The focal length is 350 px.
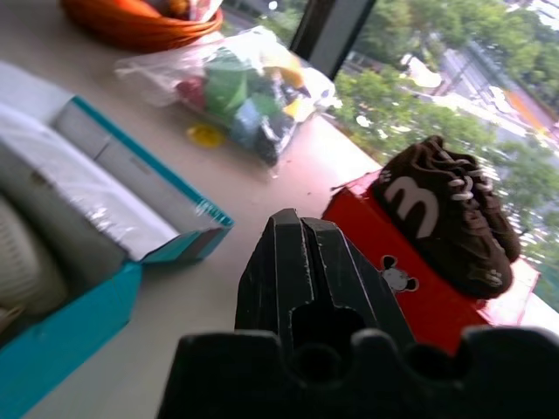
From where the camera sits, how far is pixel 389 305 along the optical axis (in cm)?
6.6

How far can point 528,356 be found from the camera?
5.2 cm

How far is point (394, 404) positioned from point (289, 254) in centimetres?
3.3

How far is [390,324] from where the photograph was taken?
6.2 centimetres

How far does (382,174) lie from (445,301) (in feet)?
0.399

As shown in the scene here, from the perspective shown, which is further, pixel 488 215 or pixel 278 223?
pixel 488 215

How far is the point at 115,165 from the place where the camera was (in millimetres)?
286

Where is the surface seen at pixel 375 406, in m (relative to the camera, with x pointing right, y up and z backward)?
(0.014, -0.028, -0.049)

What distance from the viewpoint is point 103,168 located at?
0.286 metres

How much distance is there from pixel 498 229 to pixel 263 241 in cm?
27.7

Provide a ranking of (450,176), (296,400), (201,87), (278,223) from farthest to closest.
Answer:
(201,87) > (450,176) > (278,223) > (296,400)

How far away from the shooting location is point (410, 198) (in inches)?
11.42

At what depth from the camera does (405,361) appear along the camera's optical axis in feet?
0.184

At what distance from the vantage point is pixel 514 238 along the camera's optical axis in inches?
11.38

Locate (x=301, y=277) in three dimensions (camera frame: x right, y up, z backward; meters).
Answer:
(0.005, -0.013, -0.068)

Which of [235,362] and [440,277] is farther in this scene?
[440,277]

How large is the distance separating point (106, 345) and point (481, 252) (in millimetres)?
284

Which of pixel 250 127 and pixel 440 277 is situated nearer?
pixel 440 277

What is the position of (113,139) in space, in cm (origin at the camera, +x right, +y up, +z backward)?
(-13.6, 5.9, -28.9)

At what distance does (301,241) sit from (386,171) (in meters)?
0.260

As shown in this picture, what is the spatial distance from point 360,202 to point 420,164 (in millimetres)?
60

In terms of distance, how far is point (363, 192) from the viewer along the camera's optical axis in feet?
1.043

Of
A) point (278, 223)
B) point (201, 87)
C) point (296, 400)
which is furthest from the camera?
point (201, 87)
